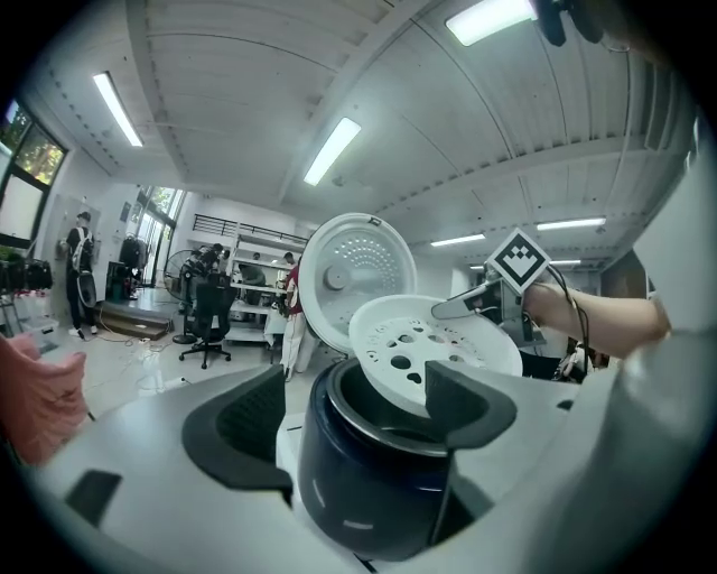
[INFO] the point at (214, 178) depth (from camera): 222.4 centimeters
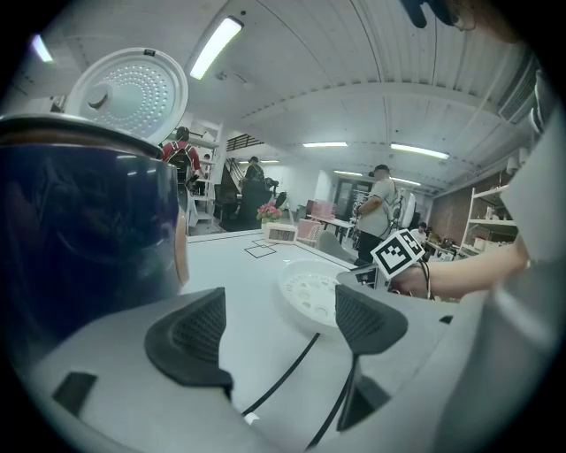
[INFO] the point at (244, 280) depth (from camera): 28.1 centimeters
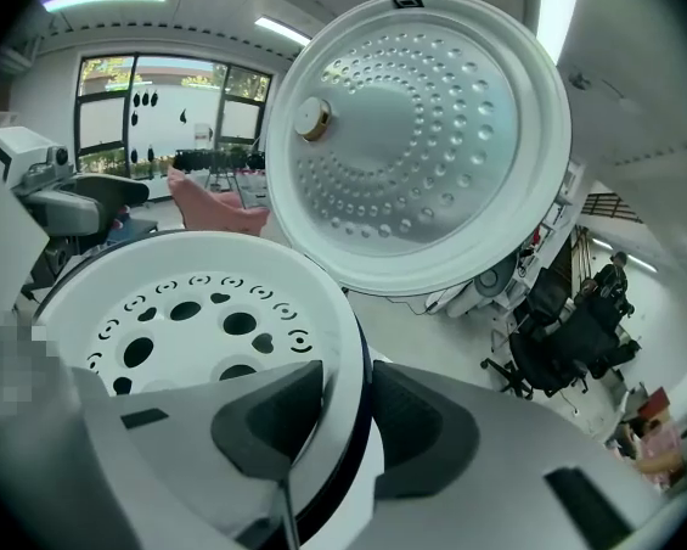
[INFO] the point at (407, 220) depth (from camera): 12.6 centimeters
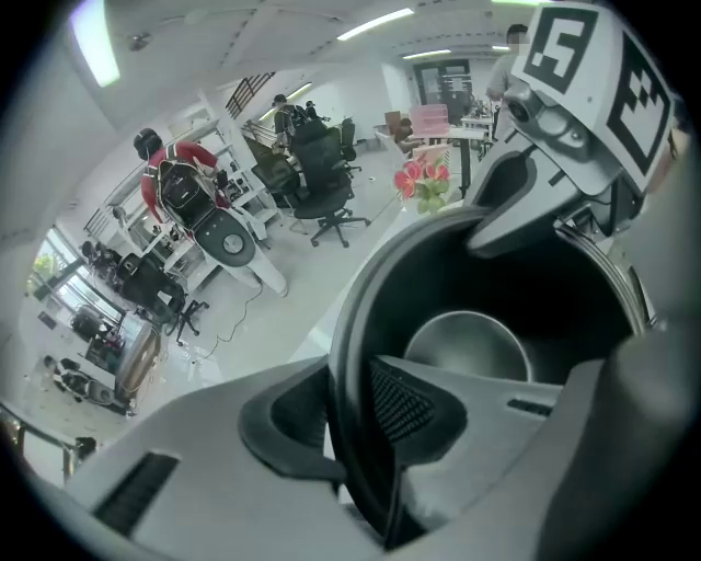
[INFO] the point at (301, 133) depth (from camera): 124.1 centimeters
